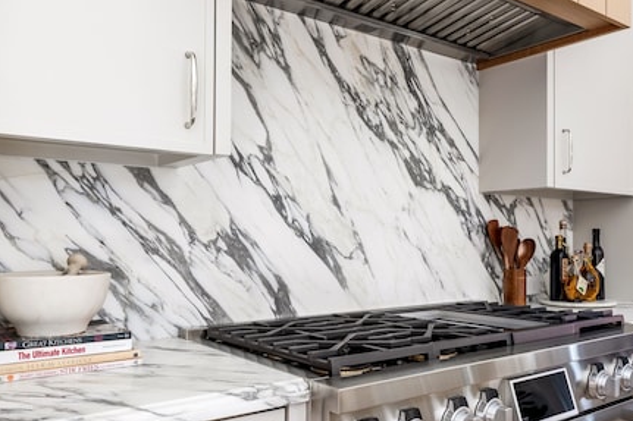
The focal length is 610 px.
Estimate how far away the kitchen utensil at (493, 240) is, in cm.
235.2
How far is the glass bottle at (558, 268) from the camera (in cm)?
241.0
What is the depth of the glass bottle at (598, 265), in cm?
253.1
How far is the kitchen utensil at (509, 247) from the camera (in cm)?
230.7
